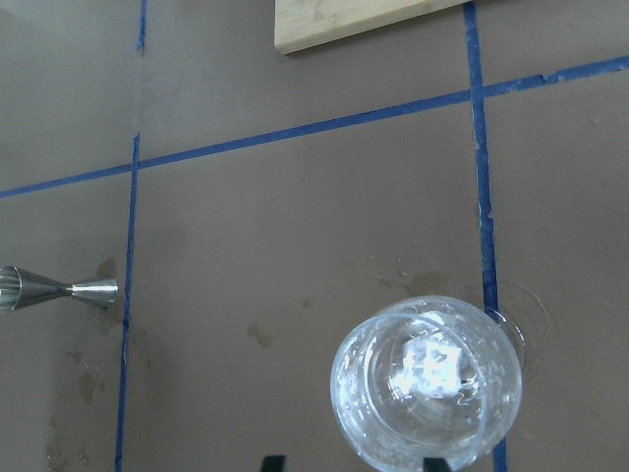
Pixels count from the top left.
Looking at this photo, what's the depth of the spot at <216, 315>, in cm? 47 cm.
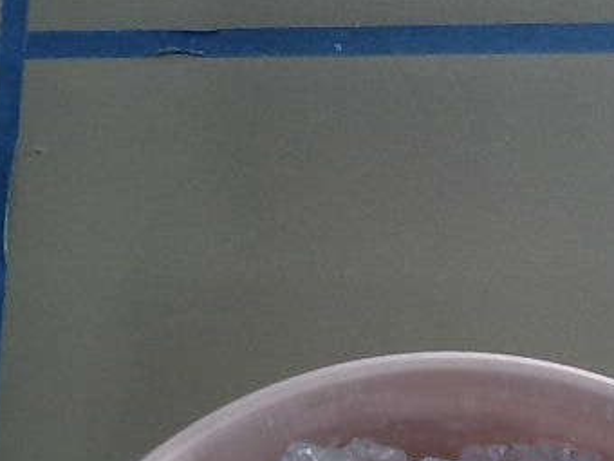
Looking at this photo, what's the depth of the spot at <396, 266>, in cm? 27 cm.
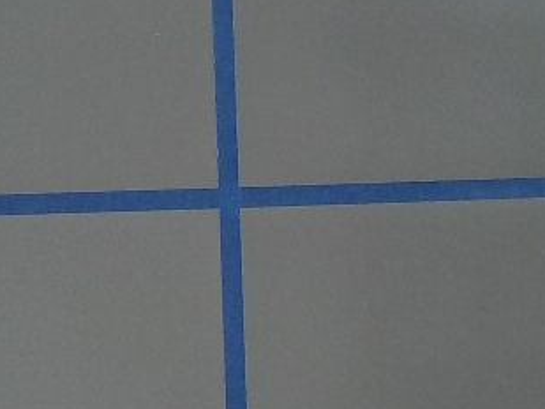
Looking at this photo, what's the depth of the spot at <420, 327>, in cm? 39 cm.
